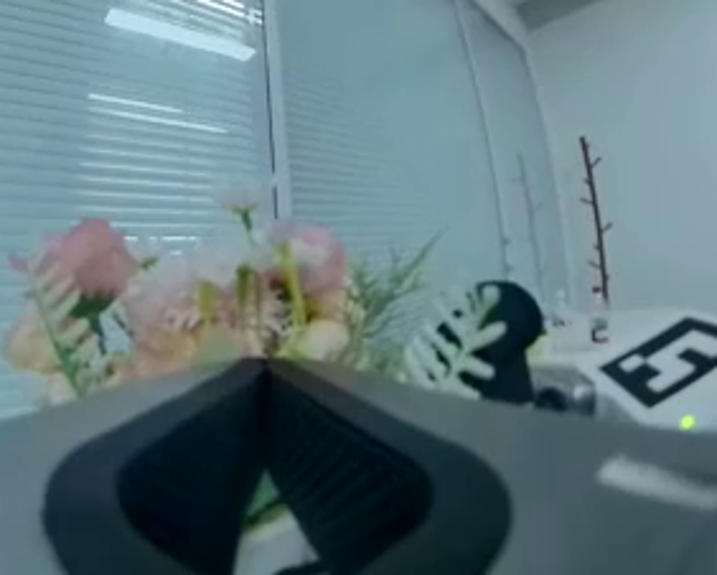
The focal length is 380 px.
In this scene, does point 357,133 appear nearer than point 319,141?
No

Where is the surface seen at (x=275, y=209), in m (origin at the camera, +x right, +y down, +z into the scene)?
(-0.149, -0.140, 0.688)

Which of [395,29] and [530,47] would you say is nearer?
[395,29]

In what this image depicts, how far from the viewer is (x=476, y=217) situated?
1.374 metres

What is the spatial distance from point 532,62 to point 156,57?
8.352 feet

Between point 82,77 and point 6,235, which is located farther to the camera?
point 82,77

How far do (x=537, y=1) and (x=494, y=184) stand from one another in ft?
5.946

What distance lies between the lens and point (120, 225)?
479 mm

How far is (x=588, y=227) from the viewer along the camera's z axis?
2368 millimetres

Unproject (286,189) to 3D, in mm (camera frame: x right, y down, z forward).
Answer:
(-133, -183, 704)

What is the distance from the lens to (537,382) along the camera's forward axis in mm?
1457

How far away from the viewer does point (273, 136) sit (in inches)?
26.75

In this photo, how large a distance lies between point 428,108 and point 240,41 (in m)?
0.712

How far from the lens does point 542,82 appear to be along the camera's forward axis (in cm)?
229.1

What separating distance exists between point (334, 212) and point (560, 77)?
90.93 inches

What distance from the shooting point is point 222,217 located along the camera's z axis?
61.2 centimetres

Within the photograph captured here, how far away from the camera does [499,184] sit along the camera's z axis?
1.573 m
